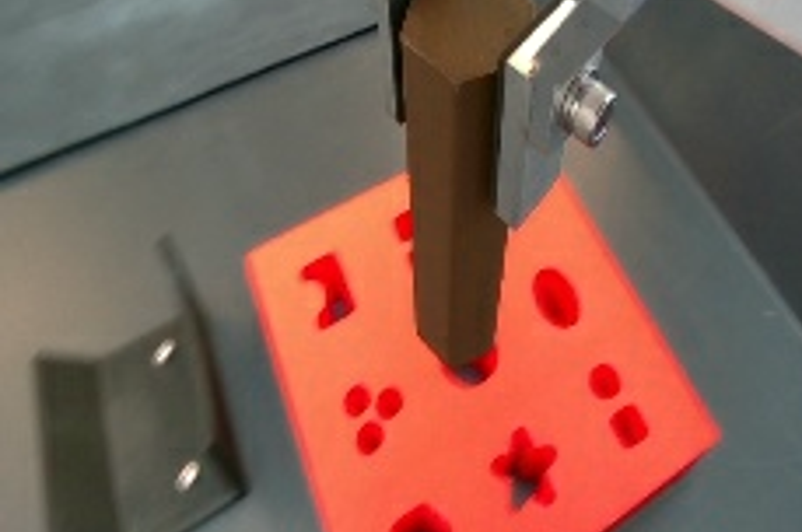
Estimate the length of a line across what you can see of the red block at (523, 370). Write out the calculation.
Real size ≈ 22.8 cm
Endpoints: (309, 478), (641, 312)
Apparent size = √((641 − 309)² + (478 − 312)²) = 371 px
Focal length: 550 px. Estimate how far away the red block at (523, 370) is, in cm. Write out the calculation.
Depth = focal length × real size ÷ apparent size = 550 × 22.8 ÷ 371 = 33.8 cm
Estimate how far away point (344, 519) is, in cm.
30.8
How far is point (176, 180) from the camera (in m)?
0.47
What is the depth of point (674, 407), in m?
0.34
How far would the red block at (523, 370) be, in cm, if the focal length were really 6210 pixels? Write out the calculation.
Depth = focal length × real size ÷ apparent size = 6210 × 22.8 ÷ 371 = 381.6 cm
